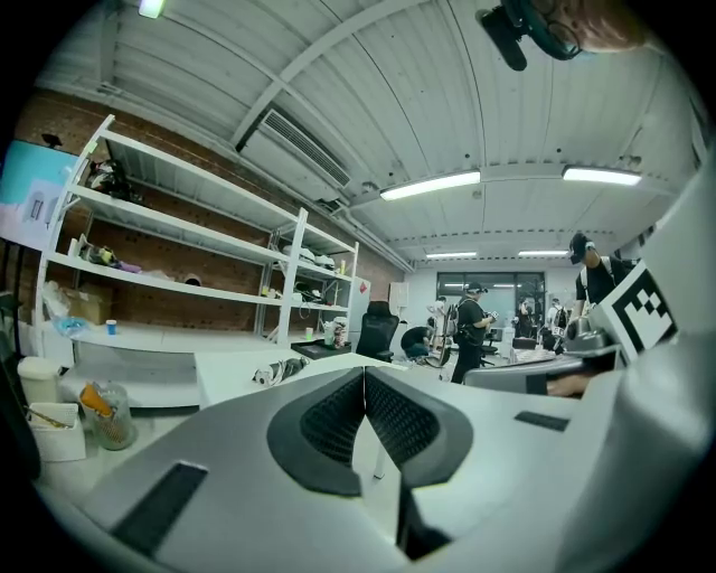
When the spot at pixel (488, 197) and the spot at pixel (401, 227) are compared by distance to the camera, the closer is the spot at pixel (488, 197).
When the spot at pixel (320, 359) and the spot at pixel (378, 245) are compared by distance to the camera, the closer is the spot at pixel (320, 359).
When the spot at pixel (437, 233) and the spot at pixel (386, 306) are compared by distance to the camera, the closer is the spot at pixel (386, 306).
